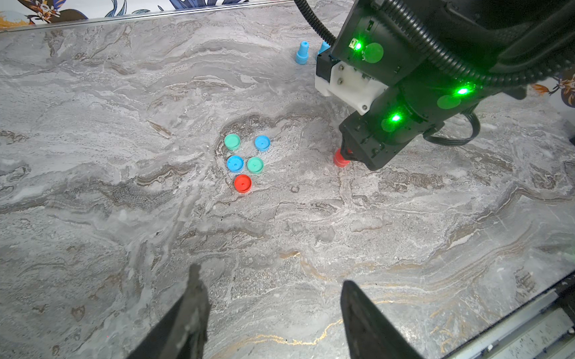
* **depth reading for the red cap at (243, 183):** 34.1 cm
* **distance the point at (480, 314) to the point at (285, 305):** 26.1 cm
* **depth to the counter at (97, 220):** 29.1 cm
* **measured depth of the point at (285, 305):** 29.0 cm
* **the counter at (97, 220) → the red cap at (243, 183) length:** 20.0 cm
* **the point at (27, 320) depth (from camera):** 24.1 cm
